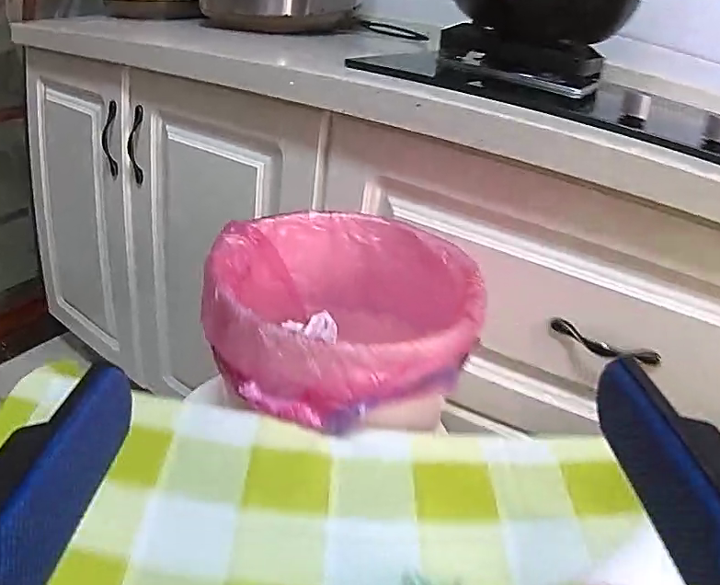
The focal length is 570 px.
Which of these two is further from the camera: the spot at pixel [1, 431], the spot at pixel [683, 244]?
spot at pixel [683, 244]
Which is further off, the spot at pixel [420, 7] or the spot at pixel [337, 299]?
spot at pixel [420, 7]
In this picture, how far from the camera is the spot at pixel [17, 144]? Give it in millimetres.
1192
What distance separates the spot at pixel [583, 155] from the camera? Give it in millimetres.
483
distance camera the spot at pixel [11, 137]
Give it in millimetres.
1169
Tell me how far it is between the spot at pixel [1, 431] and the spot at pixel [17, 144]. Give it in millimetres.
1126
